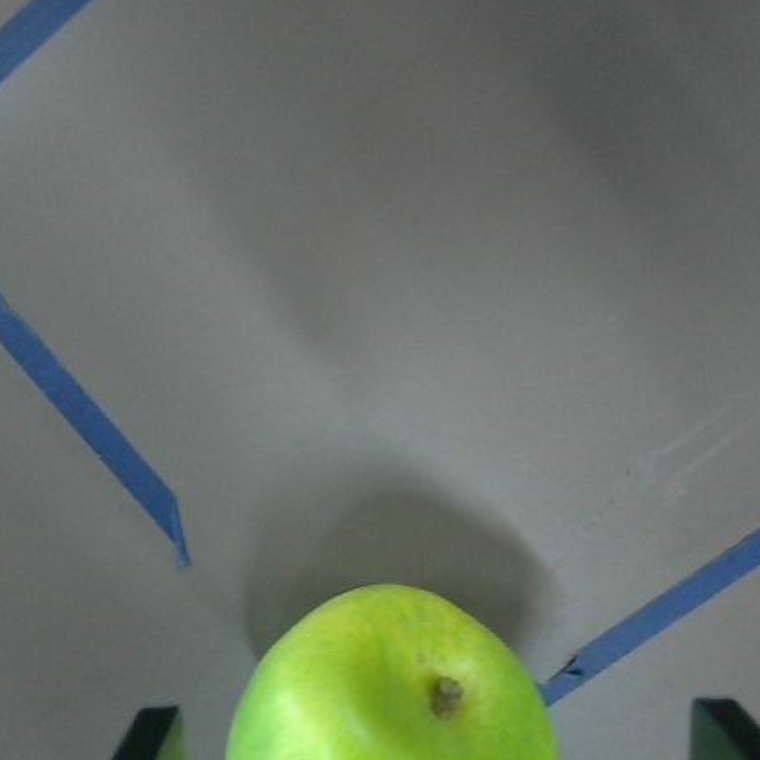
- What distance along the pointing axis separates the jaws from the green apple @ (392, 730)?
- 0.033 metres
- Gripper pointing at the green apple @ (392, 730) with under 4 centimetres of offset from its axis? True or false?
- true
